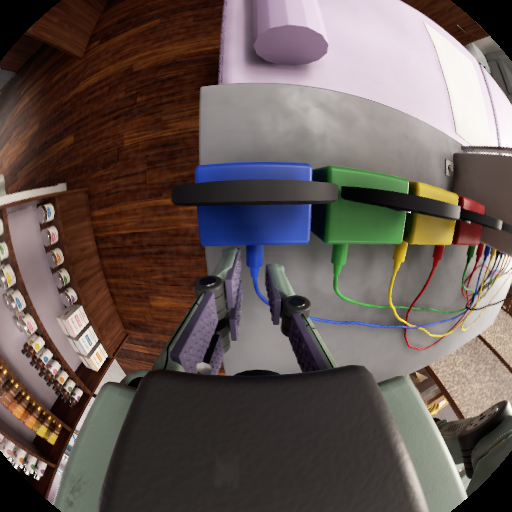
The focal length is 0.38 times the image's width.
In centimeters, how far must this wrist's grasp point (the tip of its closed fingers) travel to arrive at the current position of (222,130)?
13.9

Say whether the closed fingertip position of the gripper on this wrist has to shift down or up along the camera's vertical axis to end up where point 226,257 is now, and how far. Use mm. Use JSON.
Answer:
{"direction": "up", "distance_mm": 20}

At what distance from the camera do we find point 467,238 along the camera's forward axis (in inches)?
4.10

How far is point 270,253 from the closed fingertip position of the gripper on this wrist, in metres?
0.066

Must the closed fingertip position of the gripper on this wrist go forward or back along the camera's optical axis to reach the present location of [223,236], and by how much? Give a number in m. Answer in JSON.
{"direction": "back", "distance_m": 0.029}

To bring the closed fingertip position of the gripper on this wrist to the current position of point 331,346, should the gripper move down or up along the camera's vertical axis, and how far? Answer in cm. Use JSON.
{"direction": "down", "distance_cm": 10.9}

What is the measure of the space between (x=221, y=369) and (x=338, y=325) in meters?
1.523

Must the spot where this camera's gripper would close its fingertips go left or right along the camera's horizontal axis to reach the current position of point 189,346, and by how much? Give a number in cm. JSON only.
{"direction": "left", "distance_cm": 2.0}

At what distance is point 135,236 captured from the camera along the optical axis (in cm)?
100.9

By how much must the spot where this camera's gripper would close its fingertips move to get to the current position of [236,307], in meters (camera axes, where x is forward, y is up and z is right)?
(-0.016, -0.011, -0.010)

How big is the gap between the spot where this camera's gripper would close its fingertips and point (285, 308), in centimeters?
4.1

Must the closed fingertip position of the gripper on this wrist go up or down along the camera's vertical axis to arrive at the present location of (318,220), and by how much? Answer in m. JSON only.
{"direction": "up", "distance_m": 0.042}

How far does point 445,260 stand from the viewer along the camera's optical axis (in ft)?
0.657

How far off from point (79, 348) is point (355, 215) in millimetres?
1485

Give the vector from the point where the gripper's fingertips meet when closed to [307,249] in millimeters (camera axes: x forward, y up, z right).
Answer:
(59, 27, 53)

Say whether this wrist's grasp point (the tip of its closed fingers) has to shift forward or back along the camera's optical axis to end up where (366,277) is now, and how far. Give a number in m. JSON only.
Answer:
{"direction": "forward", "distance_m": 0.073}

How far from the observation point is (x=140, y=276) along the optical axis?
1.103 meters

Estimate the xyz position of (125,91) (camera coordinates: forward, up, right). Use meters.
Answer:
(0.677, 1.001, -0.794)

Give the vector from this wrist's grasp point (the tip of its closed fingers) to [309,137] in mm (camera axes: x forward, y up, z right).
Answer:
(21, 131, 51)

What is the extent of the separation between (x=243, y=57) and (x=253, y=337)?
1.659 ft
